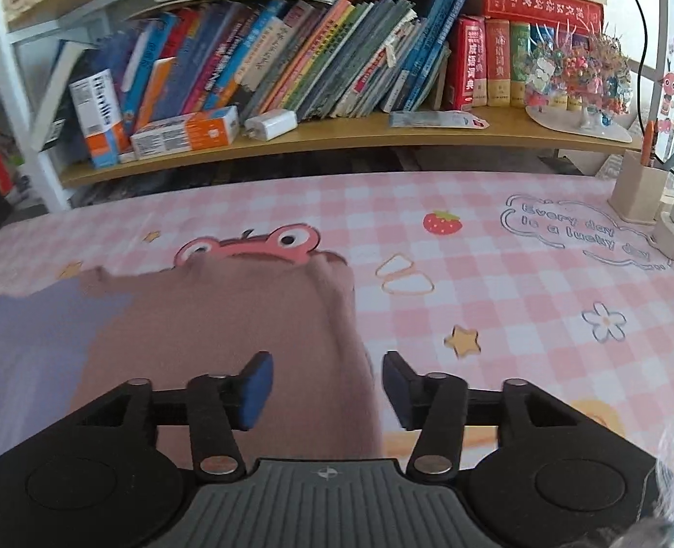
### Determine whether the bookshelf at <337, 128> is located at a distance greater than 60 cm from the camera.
nope

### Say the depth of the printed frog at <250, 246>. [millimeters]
331 mm

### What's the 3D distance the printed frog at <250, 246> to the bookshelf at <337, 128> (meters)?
0.210 m

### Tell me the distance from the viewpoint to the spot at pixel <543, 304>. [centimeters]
24.7 cm

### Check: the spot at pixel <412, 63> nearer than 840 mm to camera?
yep

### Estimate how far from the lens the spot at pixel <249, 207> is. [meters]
0.384 m

